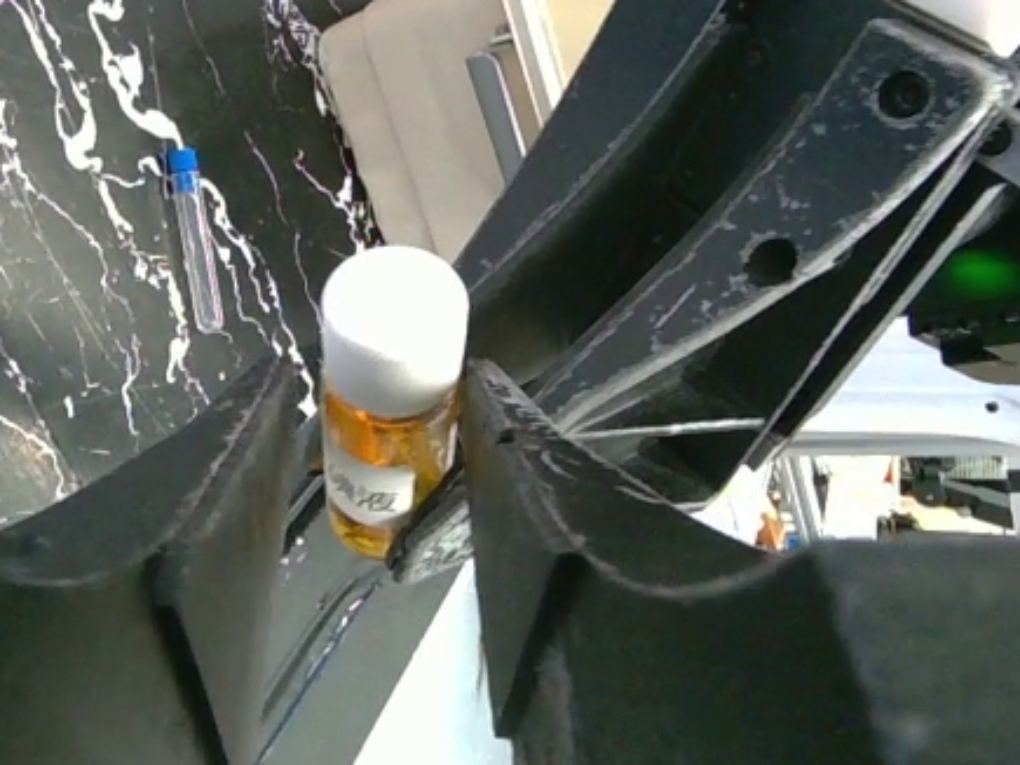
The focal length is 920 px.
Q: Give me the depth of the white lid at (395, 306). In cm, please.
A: 12.6 cm.
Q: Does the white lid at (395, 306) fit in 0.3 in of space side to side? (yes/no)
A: No.
